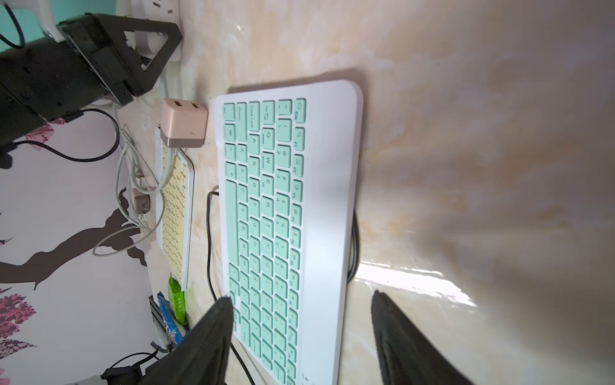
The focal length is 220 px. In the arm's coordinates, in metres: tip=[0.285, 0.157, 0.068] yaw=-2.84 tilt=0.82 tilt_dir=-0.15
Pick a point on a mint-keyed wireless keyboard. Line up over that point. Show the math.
Mint-keyed wireless keyboard: at (266, 200)
Going straight down, the gripper lands at: (363, 262)
Offset right in the picture ≈ -0.085 m
Offset up in the picture ≈ 0.026 m
Picture right, in the arm's axes = (cos(yaw), sin(yaw)) = (cos(-2.84), sin(-2.84)) = (-0.955, -0.297)
Picture up, in the arm's axes = (-sin(yaw), cos(yaw)) = (0.297, -0.955)
Move = offset right * picture right + offset up * picture up = -0.085 * (-0.955, -0.297) + 0.026 * (0.297, -0.955) = (0.089, 0.000) m
New position = tip + move = (0.285, 0.157) + (0.089, 0.000) = (0.374, 0.157) m
Length of the move = sqrt(0.089^2 + 0.000^2) = 0.089 m
Already lined up (within 0.02 m)? 0.089 >= 0.02, so no
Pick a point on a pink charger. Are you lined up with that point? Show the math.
Pink charger: at (183, 125)
Going straight down, the gripper lands at: (363, 262)
Offset right in the picture ≈ -0.200 m
Offset up in the picture ≈ 0.091 m
Picture right, in the arm's axes = (cos(yaw), sin(yaw)) = (cos(-2.84), sin(-2.84)) = (-0.955, -0.297)
Picture up, in the arm's axes = (-sin(yaw), cos(yaw)) = (0.297, -0.955)
Move = offset right * picture right + offset up * picture up = -0.200 * (-0.955, -0.297) + 0.091 * (0.297, -0.955) = (0.218, -0.028) m
New position = tip + move = (0.285, 0.157) + (0.218, -0.028) = (0.503, 0.129) m
Length of the move = sqrt(0.218^2 + (-0.028)^2) = 0.220 m
Lined up (within 0.02 m)? 0.220 >= 0.02, so no
